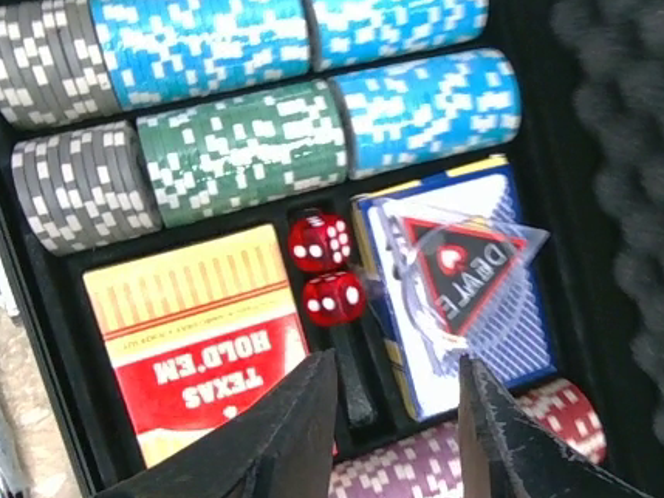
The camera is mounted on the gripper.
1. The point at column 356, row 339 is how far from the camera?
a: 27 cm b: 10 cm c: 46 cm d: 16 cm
a
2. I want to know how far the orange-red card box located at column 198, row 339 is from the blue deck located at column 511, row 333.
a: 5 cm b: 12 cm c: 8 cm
b
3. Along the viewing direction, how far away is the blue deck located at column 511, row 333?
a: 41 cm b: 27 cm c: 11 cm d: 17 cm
b
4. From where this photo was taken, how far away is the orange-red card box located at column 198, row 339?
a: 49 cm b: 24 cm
b
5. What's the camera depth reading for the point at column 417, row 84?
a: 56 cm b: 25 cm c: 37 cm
b
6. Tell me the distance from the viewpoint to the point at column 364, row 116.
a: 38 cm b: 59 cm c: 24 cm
c
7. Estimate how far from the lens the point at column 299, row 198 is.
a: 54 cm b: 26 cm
b
